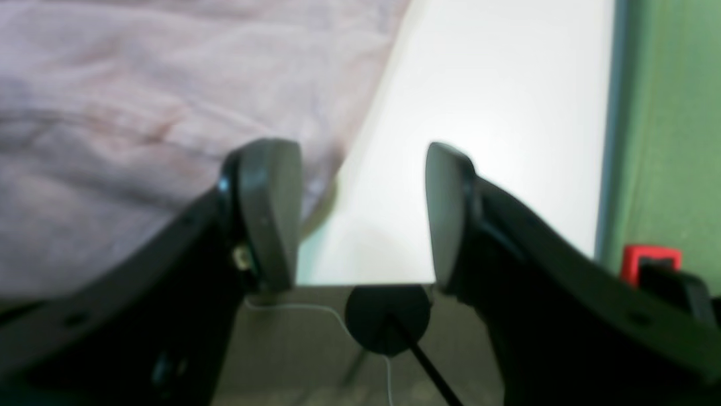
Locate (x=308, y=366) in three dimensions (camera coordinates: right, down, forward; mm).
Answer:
(-129, 409, 918)

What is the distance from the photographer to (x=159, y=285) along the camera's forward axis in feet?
0.208

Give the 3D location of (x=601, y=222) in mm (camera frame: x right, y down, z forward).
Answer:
(119, 10, 178)

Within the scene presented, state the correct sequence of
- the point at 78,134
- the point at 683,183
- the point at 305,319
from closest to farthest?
the point at 78,134, the point at 683,183, the point at 305,319

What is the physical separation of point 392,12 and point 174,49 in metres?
0.088

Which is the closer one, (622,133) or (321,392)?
(622,133)

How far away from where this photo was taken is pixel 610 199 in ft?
0.581

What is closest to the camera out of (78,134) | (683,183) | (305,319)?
(78,134)

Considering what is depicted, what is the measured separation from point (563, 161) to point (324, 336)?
33.41 inches

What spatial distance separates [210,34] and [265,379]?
0.925m

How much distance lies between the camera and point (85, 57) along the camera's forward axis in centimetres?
12.9

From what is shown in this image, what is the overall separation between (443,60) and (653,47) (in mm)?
109

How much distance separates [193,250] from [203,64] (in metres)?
0.093

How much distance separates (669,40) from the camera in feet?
0.574

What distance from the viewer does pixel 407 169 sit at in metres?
0.158

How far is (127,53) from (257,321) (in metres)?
0.840

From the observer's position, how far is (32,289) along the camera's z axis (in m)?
0.133

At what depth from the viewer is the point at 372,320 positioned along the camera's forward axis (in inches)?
36.65

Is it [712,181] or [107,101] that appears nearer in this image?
[107,101]

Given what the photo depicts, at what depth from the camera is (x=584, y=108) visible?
172 mm

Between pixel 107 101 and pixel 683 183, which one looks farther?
pixel 683 183

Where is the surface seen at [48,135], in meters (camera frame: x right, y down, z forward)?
(-0.112, -0.024, 0.129)

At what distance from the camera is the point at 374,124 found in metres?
0.153
